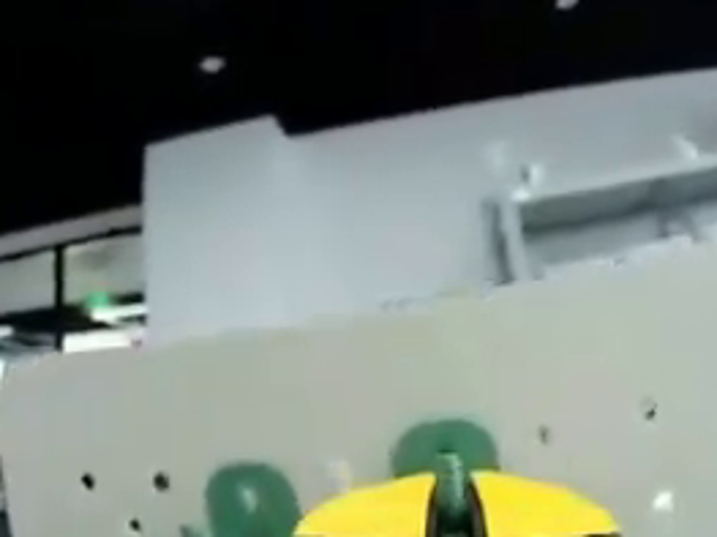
<question>Not the pixel distance, the real one: how far is the surface at 625,205 from the surface at 459,358?</question>
<answer>2.51 m</answer>
<question>The surface at 181,252 is it farther from camera than the surface at 625,205? Answer yes or no.</question>
<answer>Yes</answer>
<question>How far does the camera sit from the surface at 513,342?</question>
<answer>0.14 m</answer>
<question>How far from the camera would you say the surface at 314,391 is?</question>
<answer>0.15 m</answer>
<question>Does the surface at 459,358 or the surface at 554,159 sit farther from the camera?</question>
<answer>The surface at 554,159</answer>
<question>From this vantage point, how far off is the surface at 481,104?</question>
<answer>2.85 m</answer>
